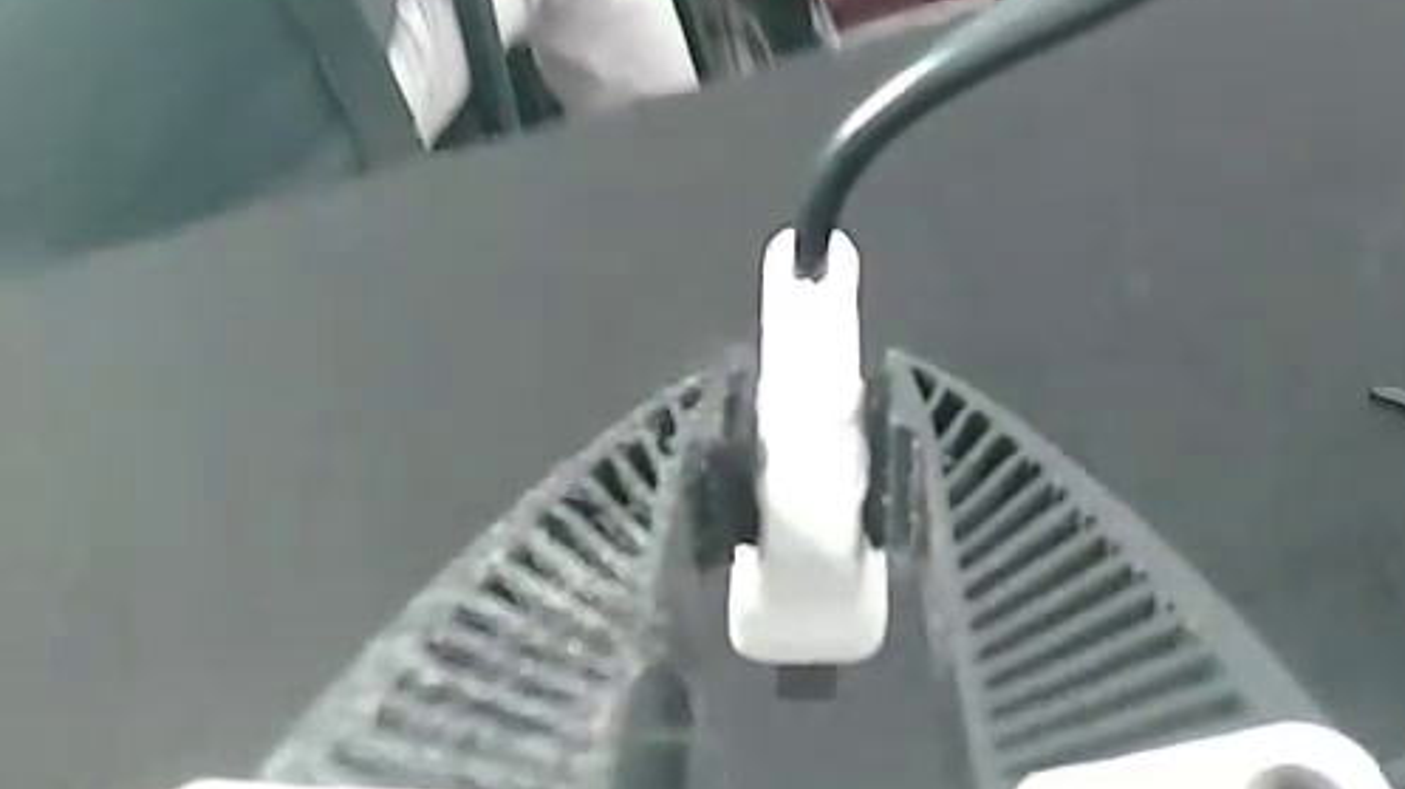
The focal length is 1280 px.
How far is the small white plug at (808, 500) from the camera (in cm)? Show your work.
Real size ≈ 4.1 cm
Opposite edges: (808, 278), (808, 665)
Apparent size = 665 − 278 = 387 px
Distance = focal length × real size ÷ apparent size = 1280 × 4.1 ÷ 387 = 13.6 cm
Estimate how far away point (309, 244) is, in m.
0.432
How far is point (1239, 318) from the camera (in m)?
0.330
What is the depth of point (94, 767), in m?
0.289
